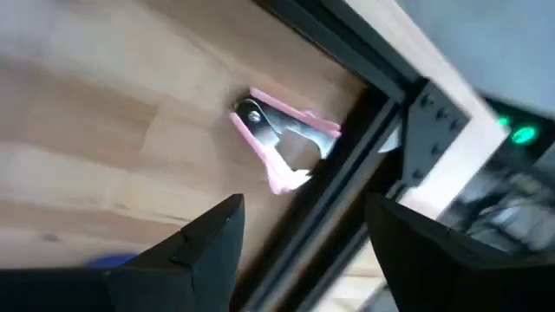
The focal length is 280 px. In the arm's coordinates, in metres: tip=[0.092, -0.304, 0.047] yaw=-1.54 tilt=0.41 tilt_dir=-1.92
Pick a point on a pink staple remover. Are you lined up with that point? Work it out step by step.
Pink staple remover: pixel (271, 115)
Going straight down, the gripper lands at: (272, 155)
Offset right in the image ~ 0.002 m
Offset up in the image ~ 0.020 m
Image right, in the arm's axes = (cos(yaw), sin(yaw)) = (cos(-1.54), sin(-1.54)) = (0.031, -1.000)
Image up, in the arm's axes = (-sin(yaw), cos(yaw)) = (1.000, 0.031)
Move = offset right * image right + offset up * image up = 0.002 * (0.031, -1.000) + 0.020 * (1.000, 0.031) = (0.020, -0.001) m
Target = tip + move = (0.092, -0.304) + (0.020, -0.001) = (0.112, -0.305) m
Length of the move = sqrt(0.020**2 + (-0.001)**2) = 0.02002 m
Lined up (within 0.02 m)? 0.02002 >= 0.02, so no
